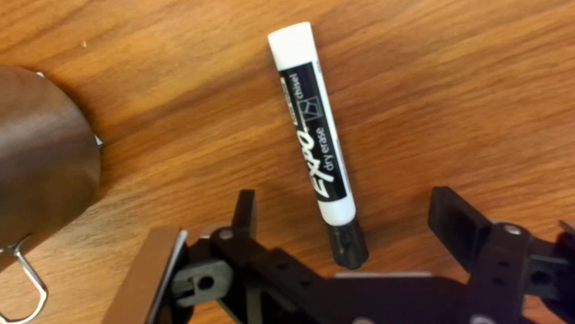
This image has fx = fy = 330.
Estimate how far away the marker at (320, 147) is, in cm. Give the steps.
Physical size: about 1.8 cm
Edges: (302, 152), (339, 143)
Size in pixels = sqrt((339 - 302)^2 + (152 - 143)^2) = 38 px
Depth = focal length * physical size / size in pixels = 330 * 1.8 / 38 = 15.6 cm
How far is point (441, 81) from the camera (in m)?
0.153
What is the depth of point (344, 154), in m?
0.170
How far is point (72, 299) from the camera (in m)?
0.221
